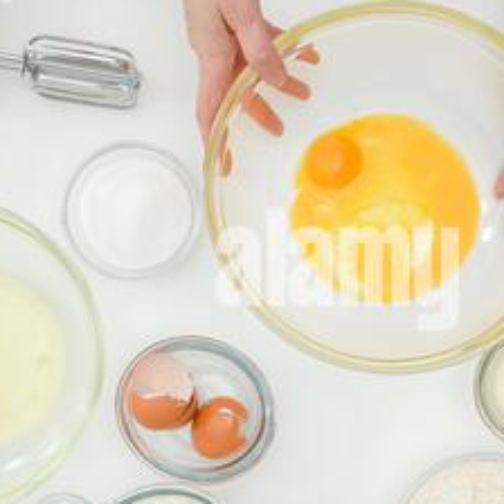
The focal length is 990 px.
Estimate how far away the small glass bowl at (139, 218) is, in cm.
95.7
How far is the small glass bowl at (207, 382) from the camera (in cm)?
94.3
